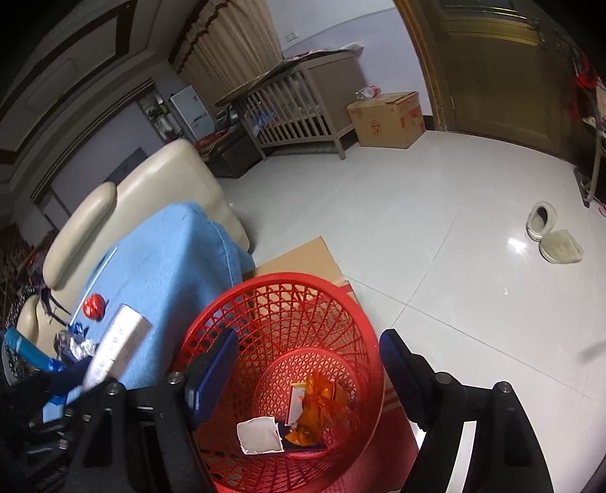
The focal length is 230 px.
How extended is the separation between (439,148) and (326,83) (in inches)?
37.09

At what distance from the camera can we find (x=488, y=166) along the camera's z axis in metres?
1.015

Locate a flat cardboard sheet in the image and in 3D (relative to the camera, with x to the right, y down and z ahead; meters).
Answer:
[303, 257], at (-0.006, -0.019, 0.448)

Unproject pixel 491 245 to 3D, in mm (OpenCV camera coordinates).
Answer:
(766, -88, 738)

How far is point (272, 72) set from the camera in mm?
1294

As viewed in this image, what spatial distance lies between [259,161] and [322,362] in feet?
8.947

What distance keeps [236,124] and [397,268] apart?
281.9 cm

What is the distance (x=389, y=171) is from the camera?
53.40 inches

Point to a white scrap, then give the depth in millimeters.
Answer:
(261, 435), 179 millimeters

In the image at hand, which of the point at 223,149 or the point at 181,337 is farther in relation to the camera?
the point at 223,149

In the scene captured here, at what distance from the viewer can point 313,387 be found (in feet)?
0.658

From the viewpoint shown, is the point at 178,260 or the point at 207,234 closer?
the point at 178,260

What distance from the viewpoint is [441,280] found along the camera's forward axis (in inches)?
30.08

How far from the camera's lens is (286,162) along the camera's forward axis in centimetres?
216.6

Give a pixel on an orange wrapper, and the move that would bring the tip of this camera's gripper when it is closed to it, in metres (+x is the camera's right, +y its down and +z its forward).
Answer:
(316,413), offset (0.008, 0.094, 0.049)

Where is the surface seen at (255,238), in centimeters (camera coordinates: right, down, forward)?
(-32.4, -18.0, 145.2)

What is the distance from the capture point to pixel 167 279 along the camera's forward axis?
0.275m

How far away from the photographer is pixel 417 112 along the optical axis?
140.5 cm

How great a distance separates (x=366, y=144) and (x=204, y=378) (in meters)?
1.975

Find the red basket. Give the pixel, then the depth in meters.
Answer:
(242,303), 0.277 meters

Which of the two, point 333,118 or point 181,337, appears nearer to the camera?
point 181,337
